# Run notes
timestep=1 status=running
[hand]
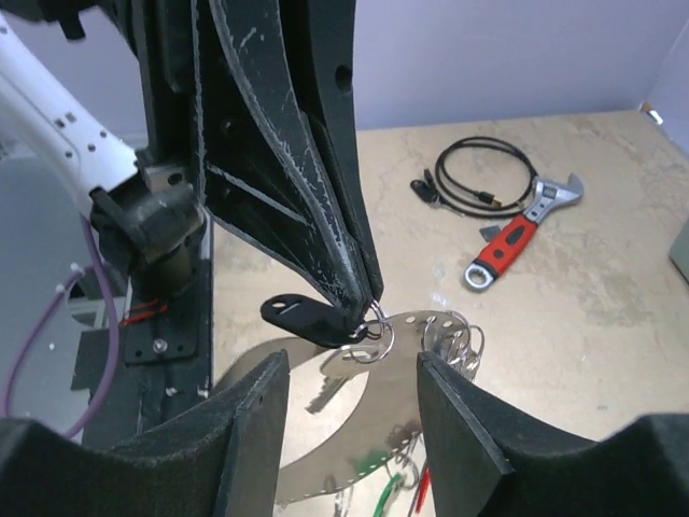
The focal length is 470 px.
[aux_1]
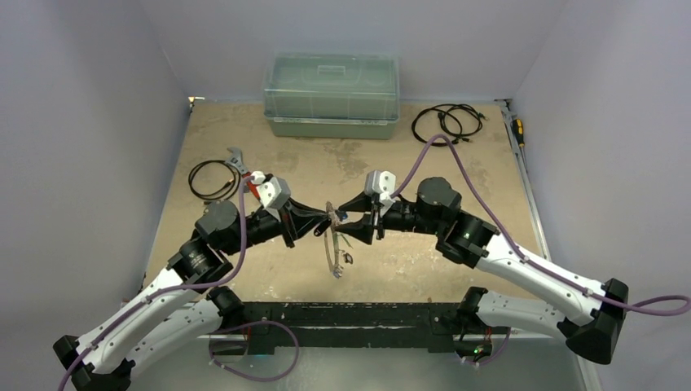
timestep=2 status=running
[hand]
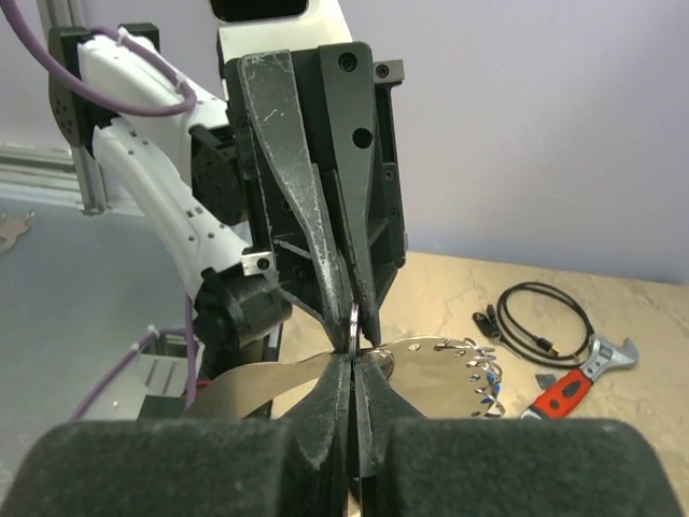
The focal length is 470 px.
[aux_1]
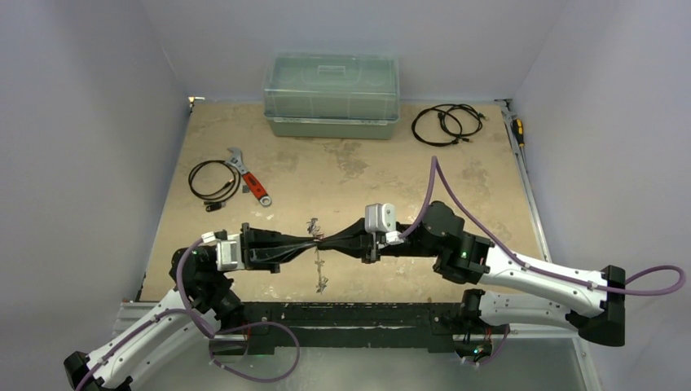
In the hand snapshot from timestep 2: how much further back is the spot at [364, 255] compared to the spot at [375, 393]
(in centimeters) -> 5.8 cm
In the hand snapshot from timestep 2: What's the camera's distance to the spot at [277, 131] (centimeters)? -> 18.0 cm
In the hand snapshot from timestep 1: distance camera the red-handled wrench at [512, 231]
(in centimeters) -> 56.8 cm
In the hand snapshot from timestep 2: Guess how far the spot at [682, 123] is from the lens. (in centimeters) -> 65.3 cm
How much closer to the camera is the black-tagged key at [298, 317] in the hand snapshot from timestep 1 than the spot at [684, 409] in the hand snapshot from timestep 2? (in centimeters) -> 40.1 cm
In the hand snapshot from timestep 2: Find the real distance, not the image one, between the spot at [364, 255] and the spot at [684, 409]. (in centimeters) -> 64.5 cm
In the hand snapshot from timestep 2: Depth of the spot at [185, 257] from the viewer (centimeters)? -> 44.9 cm
